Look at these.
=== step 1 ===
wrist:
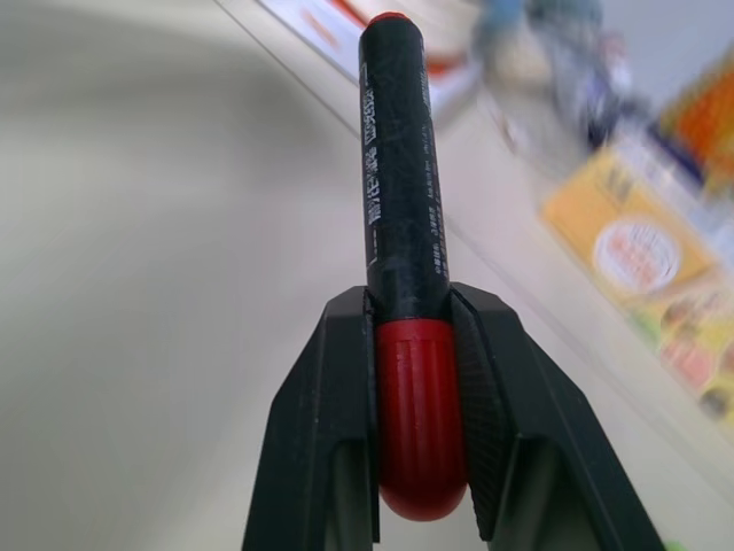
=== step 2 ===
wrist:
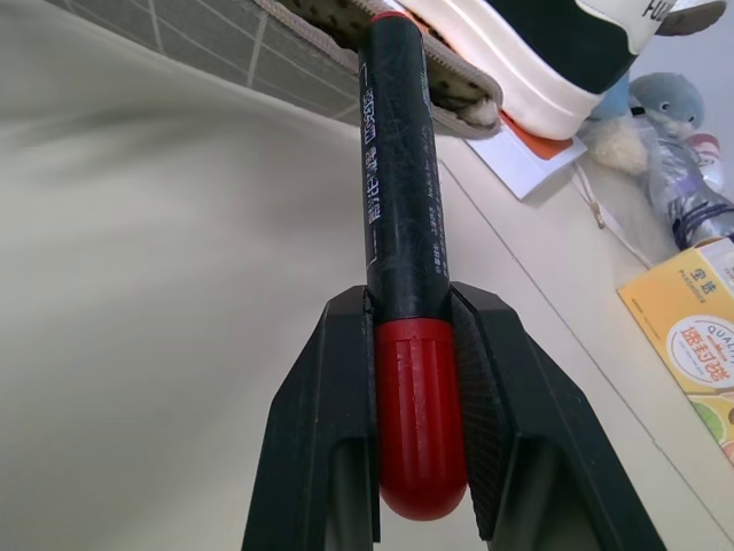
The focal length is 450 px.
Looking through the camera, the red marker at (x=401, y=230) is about 9.4cm away.
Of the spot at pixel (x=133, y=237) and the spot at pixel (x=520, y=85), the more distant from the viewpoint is the spot at pixel (x=520, y=85).
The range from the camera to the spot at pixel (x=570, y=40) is 27.6cm.
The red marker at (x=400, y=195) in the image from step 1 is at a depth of 9.7cm.
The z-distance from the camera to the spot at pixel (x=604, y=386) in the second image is 26.3cm.
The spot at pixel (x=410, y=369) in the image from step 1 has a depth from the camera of 7.7cm.
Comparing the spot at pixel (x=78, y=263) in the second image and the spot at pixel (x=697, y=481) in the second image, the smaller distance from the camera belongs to the spot at pixel (x=78, y=263) in the second image.
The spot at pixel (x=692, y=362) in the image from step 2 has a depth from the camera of 28.8cm.
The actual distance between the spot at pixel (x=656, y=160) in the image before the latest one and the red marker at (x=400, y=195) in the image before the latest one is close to 26.0cm.
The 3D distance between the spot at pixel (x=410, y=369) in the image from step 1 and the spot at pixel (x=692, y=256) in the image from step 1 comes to 24.7cm.
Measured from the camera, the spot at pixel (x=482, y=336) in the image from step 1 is 7.4cm away.
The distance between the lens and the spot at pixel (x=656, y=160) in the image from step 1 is 28.1cm.
